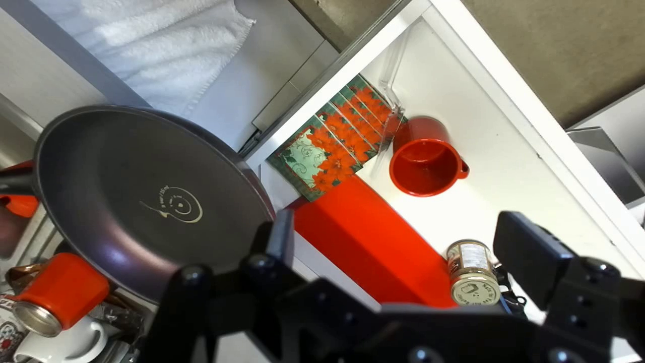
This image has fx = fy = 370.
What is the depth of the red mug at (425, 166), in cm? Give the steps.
Real size ≈ 11.4 cm
Opposite edges: (401, 124), (441, 192)
Size in the image = √((441 - 401)² + (192 - 124)²) = 79 px
Depth = focal length × real size / size in the image = 370 × 11.4 / 79 = 53.4 cm
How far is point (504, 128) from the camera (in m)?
0.52
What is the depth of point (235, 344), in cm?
65.1
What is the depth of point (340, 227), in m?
0.69
